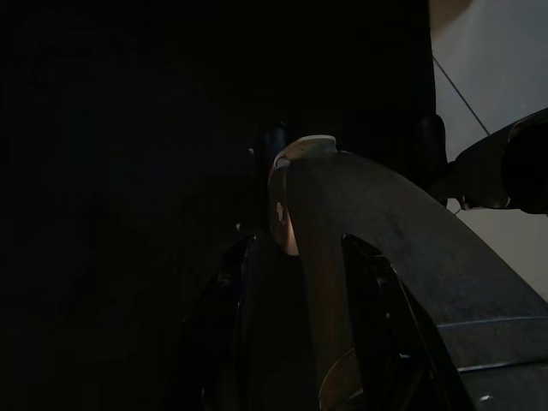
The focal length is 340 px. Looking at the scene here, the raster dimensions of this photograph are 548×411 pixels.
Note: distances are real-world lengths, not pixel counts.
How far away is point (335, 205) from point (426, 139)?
54.0cm

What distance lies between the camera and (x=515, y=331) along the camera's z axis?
0.10 m

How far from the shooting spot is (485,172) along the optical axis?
0.41 meters

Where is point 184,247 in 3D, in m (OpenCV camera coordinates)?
(-0.160, 0.075, 0.618)

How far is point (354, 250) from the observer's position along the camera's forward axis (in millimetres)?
102

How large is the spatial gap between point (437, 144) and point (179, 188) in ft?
1.55

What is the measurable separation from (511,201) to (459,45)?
1.266ft

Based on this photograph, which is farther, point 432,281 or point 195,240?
point 195,240

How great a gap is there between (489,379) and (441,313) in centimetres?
2.0

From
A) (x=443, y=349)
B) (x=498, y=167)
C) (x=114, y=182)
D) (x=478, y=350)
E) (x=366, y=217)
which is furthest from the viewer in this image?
(x=114, y=182)

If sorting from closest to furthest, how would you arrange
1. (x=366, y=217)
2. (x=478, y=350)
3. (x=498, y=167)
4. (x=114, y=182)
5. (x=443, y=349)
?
(x=443, y=349), (x=478, y=350), (x=366, y=217), (x=498, y=167), (x=114, y=182)

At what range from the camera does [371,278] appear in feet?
0.28

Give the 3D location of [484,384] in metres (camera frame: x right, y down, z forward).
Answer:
(0.058, 0.049, 0.094)

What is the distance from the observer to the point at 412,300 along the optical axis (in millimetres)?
80

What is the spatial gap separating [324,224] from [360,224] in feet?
0.05

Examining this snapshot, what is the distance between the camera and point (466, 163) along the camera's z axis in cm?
44.7

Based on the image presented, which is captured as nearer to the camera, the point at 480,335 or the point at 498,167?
the point at 480,335

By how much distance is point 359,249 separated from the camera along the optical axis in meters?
0.10

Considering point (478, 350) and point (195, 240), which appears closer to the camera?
point (478, 350)

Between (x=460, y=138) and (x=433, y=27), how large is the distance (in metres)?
0.21

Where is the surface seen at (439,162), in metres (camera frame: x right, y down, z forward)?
(0.302, -0.080, 0.621)

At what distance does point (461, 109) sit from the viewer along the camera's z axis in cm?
63.7

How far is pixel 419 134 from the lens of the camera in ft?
2.04
